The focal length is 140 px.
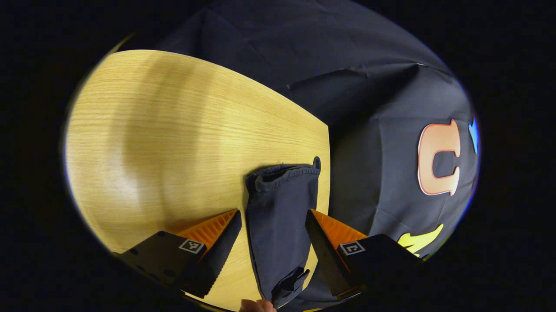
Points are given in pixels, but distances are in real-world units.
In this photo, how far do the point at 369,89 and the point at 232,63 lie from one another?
481mm

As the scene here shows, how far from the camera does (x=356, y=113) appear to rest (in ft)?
1.250

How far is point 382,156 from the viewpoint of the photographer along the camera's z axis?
34.1cm

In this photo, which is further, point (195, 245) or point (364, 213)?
point (364, 213)

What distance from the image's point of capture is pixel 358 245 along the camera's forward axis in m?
0.062

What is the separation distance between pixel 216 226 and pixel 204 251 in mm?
38

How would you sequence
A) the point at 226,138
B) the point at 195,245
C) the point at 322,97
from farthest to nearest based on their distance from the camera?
the point at 322,97, the point at 226,138, the point at 195,245

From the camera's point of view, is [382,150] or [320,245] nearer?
[320,245]

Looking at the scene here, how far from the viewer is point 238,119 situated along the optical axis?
15.2 centimetres

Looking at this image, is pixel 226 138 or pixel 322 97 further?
pixel 322 97

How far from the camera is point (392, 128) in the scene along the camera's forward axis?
1.017 feet

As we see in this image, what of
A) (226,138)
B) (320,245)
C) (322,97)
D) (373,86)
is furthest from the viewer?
(322,97)

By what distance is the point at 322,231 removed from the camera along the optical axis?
95 mm

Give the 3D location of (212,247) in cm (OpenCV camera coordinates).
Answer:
(-4.5, 6.9, 6.9)

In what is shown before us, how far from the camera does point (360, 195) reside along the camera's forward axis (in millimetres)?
384

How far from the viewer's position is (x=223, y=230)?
9.5cm

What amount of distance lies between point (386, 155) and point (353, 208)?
8.89 inches

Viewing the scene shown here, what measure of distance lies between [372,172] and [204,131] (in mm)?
451

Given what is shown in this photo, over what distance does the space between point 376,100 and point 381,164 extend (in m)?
0.238

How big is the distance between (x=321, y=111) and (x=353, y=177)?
0.286 meters

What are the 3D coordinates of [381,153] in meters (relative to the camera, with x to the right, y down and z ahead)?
(0.322, -0.021, 0.342)

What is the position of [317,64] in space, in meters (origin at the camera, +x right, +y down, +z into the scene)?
(0.124, -0.333, 0.320)

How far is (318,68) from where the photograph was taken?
334 mm
